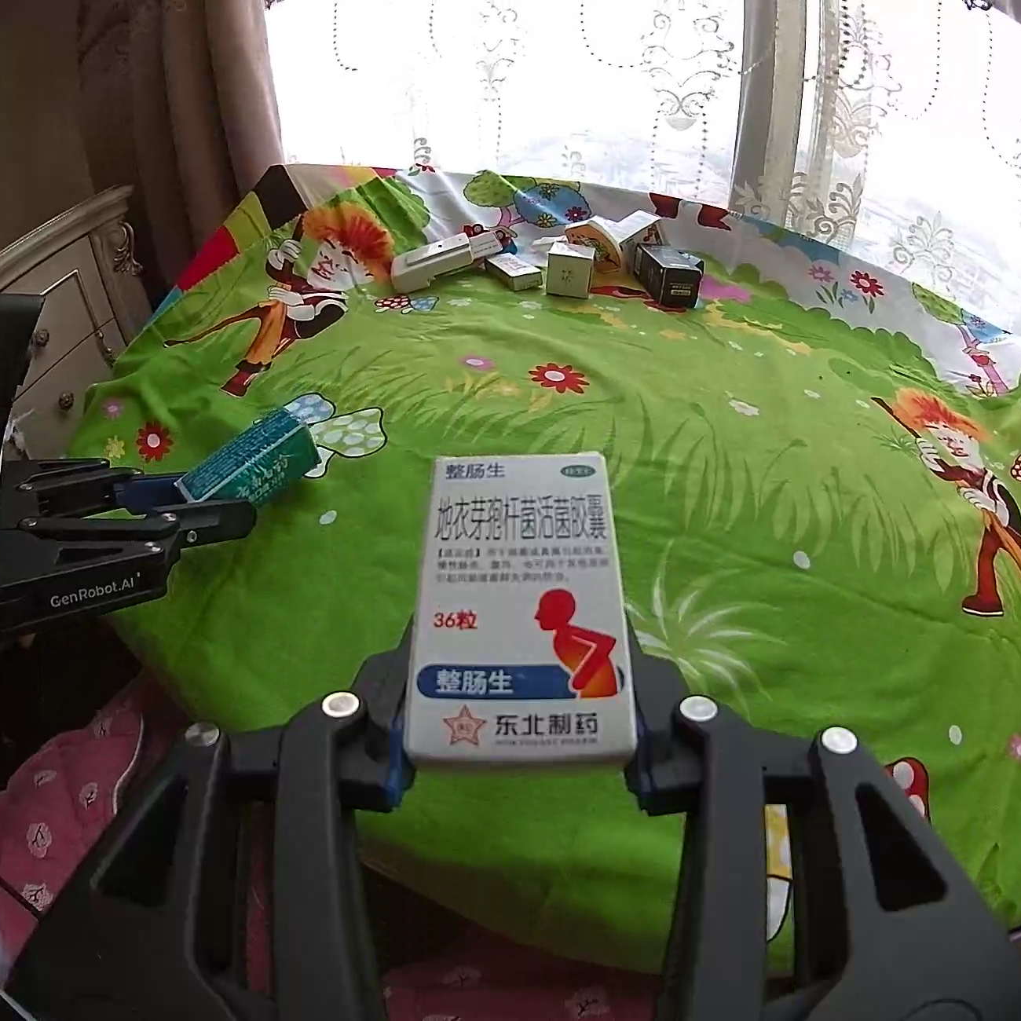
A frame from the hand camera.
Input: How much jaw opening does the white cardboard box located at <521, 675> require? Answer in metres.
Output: Approximately 0.039 metres.
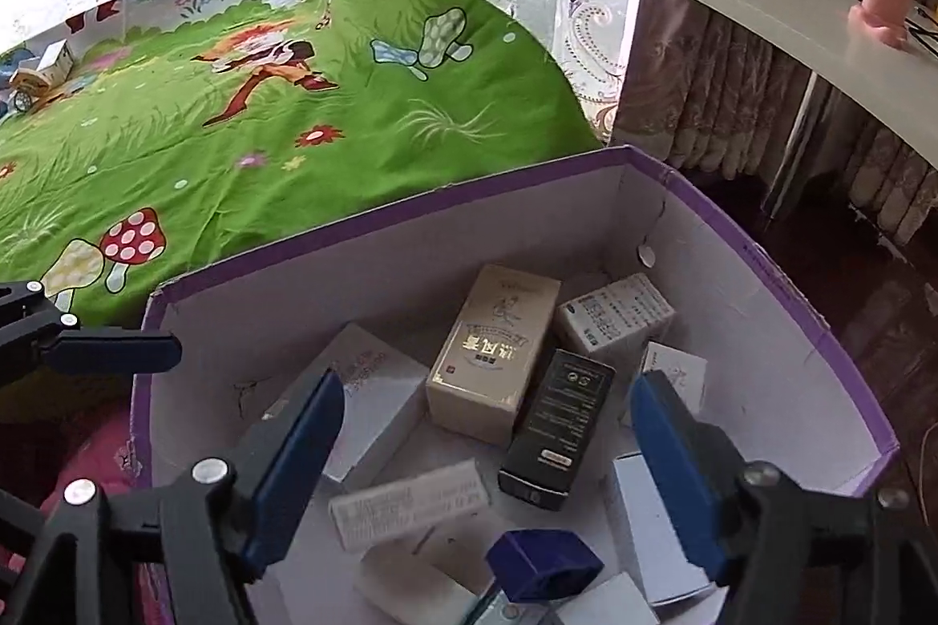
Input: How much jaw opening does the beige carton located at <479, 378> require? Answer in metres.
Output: Approximately 0.050 metres.
